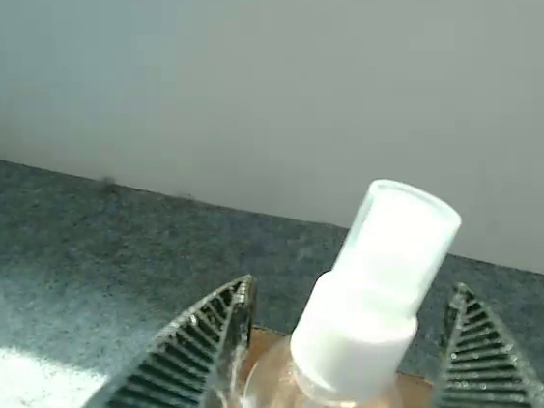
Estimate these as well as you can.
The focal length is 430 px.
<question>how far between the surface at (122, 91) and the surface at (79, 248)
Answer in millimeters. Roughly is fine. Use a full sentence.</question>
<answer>Between the surface at (122, 91) and the surface at (79, 248), the distance is 103mm.</answer>
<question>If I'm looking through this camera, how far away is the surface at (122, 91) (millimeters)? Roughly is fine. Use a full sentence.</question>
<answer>From the lens, the surface at (122, 91) is about 287mm away.</answer>
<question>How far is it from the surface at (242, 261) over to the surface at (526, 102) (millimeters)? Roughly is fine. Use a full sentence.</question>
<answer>The distance of the surface at (242, 261) from the surface at (526, 102) is about 180mm.</answer>
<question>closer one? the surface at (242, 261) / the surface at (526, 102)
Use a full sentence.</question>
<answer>Comparing the surface at (242, 261) and the surface at (526, 102), the smaller distance from the camera belongs to the surface at (526, 102).</answer>
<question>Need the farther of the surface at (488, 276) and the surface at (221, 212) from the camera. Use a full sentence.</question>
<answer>Between the surface at (488, 276) and the surface at (221, 212), the object deeper in the scene is the surface at (221, 212).</answer>
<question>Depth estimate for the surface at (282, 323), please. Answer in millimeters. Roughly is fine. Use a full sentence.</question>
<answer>From where the picture was taken, the surface at (282, 323) is about 235mm away.</answer>
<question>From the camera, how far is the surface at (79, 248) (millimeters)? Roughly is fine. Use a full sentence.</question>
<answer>As far as I can tell, the surface at (79, 248) is 278mm from the camera.</answer>
